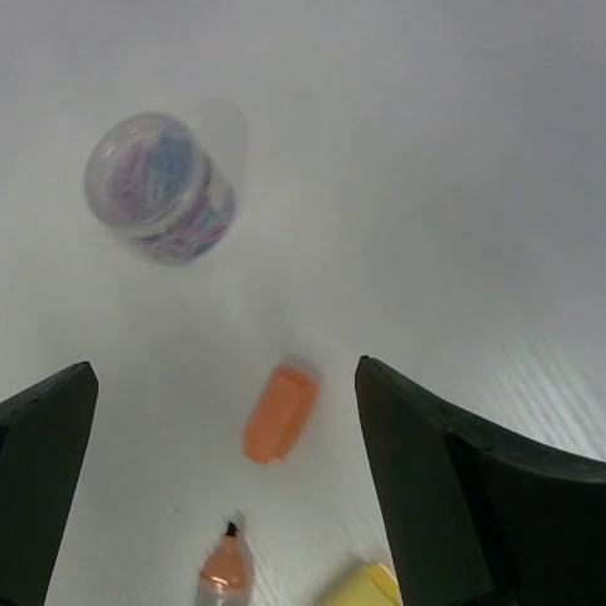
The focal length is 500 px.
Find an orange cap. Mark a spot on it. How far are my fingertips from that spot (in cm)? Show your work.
Where the fingertips would meet: pixel (224, 371), depth: about 14.9 cm
Orange cap: pixel (278, 419), depth: about 23.0 cm
Ahead = object depth - fingertip depth = 23.0 - 14.9 = 8.1 cm
Right of the fingertips: about 2.2 cm
Down from the fingertips: about 3.3 cm
Total distance = sqrt(ahead^2 + right^2 + down^2) = sqrt(8.1^2 + 2.2^2 + 3.3^2) = 9.0 cm
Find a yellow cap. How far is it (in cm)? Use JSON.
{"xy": [370, 586], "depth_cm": 20.9}
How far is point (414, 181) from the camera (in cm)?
24.7
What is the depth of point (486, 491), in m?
0.070
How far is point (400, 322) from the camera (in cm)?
23.7
